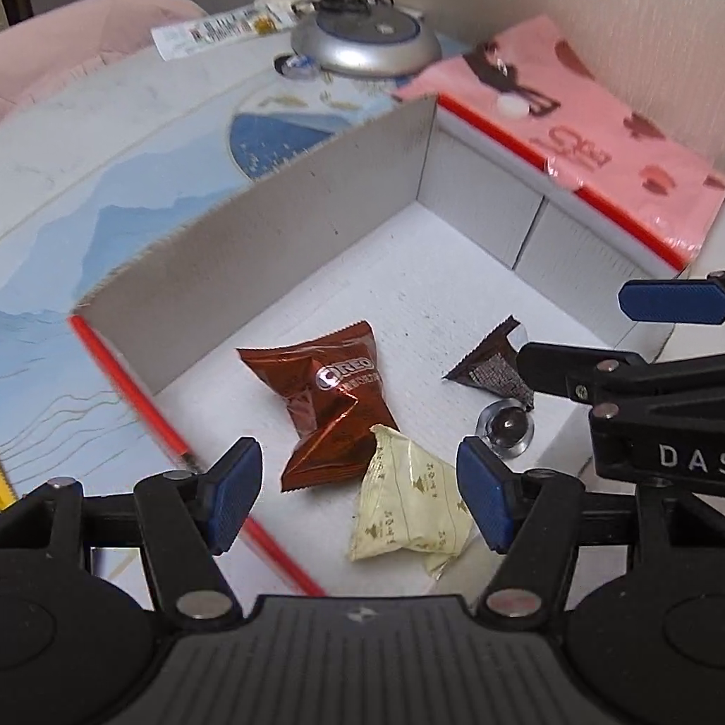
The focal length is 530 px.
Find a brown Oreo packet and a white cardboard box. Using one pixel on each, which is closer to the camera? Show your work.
Brown Oreo packet: pixel (329, 379), depth ≈ 26.9 cm
White cardboard box: pixel (410, 226), depth ≈ 41.3 cm
Depths: 26.9 < 41.3
Closer: brown Oreo packet
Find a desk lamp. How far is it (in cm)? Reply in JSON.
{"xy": [367, 39], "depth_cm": 54.2}
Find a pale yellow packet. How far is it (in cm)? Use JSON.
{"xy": [410, 506], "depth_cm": 24.3}
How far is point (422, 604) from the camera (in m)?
0.061
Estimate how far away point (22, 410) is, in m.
0.301
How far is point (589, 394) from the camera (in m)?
0.151
